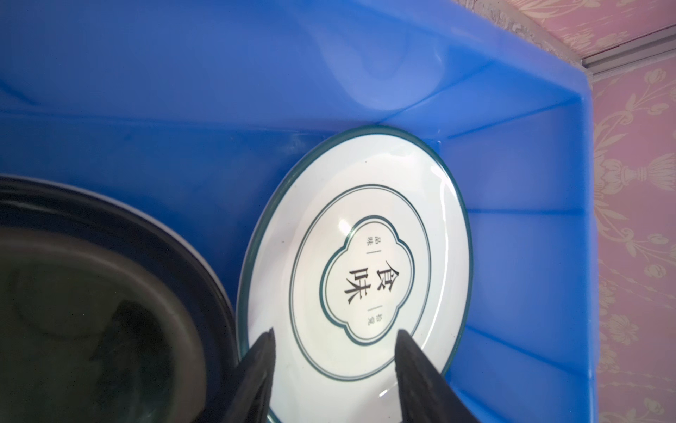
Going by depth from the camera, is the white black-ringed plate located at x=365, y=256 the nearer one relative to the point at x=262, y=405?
No
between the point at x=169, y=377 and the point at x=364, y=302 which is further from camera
The point at x=364, y=302
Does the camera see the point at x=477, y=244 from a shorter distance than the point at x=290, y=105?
No
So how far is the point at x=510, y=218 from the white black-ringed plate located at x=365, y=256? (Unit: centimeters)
11.0 cm
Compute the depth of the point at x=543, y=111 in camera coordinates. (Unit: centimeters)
15.0 cm
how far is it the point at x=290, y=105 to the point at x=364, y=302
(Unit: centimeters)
11.7 cm
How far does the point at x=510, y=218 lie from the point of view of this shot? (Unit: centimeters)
17.1 cm
